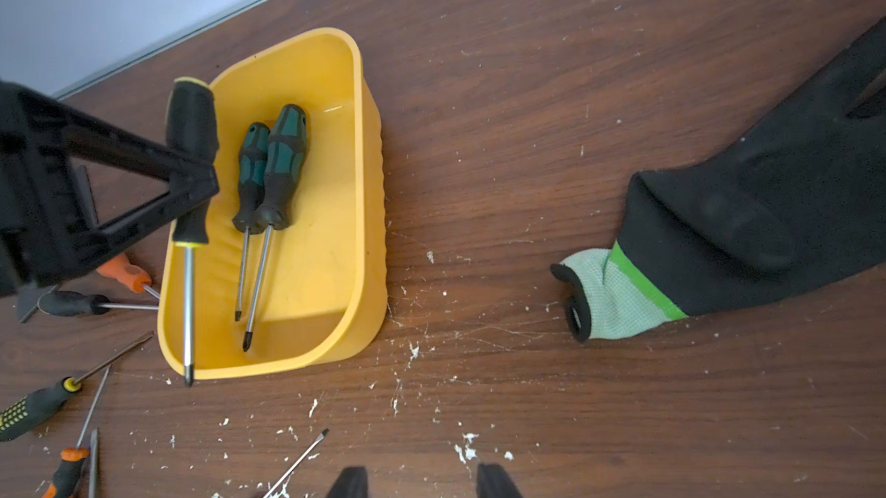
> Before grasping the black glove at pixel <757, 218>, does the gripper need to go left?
Nope.
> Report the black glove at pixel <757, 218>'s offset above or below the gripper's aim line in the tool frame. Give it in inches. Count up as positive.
+1.4
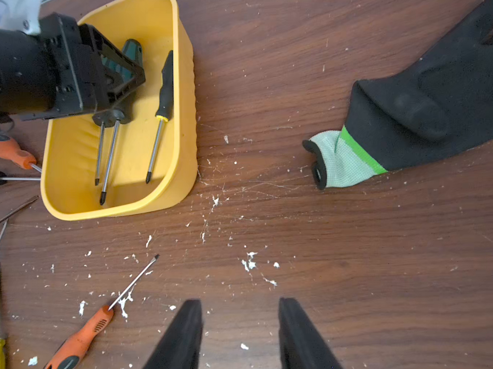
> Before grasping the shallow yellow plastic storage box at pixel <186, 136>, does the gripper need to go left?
Yep.
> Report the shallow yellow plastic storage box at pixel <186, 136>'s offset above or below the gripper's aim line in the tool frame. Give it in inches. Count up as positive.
+0.4
